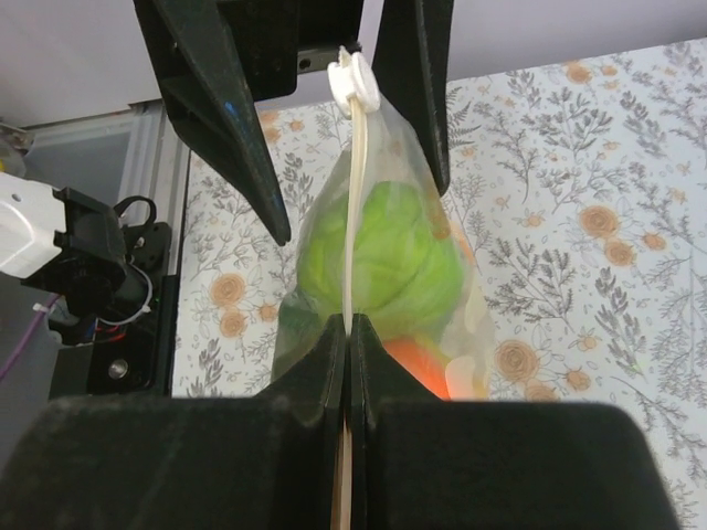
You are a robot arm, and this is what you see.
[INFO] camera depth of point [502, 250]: 455 mm
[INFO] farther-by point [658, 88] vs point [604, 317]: 115 mm
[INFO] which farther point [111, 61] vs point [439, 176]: Point [111, 61]
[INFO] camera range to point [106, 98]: 604 mm
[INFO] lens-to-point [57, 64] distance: 552 mm
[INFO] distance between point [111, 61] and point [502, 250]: 540 mm
